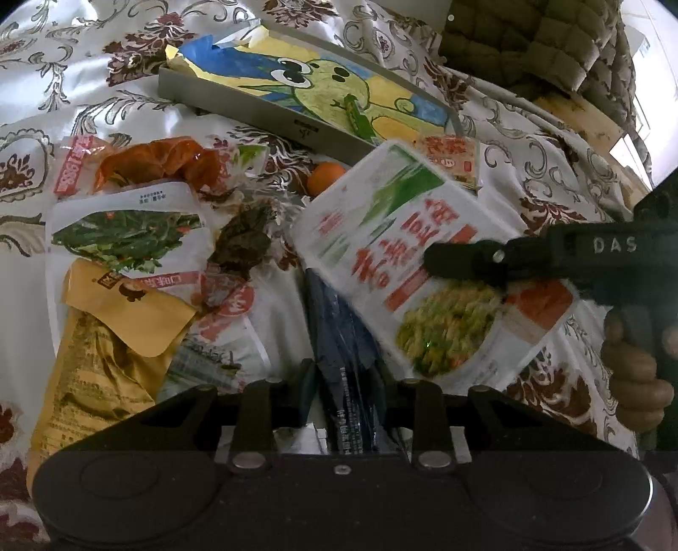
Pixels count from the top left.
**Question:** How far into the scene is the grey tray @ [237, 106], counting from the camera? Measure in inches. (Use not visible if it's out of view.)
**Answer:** roughly 9.7 inches

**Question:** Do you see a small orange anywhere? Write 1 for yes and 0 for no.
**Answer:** 1

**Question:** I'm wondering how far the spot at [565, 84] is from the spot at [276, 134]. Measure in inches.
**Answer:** roughly 24.0 inches

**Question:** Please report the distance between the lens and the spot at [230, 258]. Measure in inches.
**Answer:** roughly 6.2 inches

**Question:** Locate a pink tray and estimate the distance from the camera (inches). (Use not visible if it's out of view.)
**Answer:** not visible

